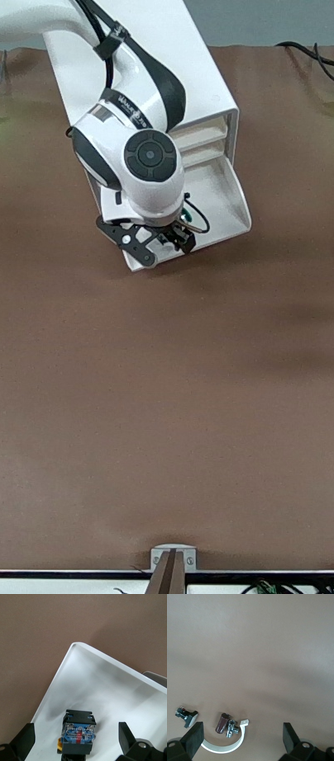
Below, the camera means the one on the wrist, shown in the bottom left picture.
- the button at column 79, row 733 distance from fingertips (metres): 0.013
